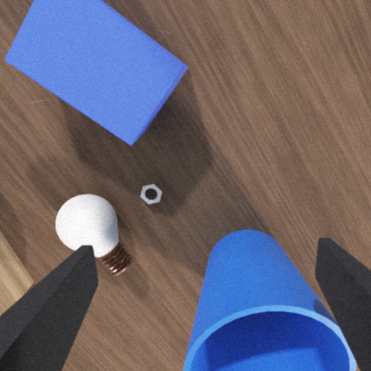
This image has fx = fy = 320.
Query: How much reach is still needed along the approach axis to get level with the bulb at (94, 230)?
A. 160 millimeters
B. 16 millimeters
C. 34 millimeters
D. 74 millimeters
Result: D
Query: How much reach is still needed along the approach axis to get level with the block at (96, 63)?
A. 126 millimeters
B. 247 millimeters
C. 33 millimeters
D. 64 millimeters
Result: D
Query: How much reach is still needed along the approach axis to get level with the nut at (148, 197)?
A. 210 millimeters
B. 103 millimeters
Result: B
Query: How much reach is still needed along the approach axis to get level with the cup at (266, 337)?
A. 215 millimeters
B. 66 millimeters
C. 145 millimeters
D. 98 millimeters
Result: B
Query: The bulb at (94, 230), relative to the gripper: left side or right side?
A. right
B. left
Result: B
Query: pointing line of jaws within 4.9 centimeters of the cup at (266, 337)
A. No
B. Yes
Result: A
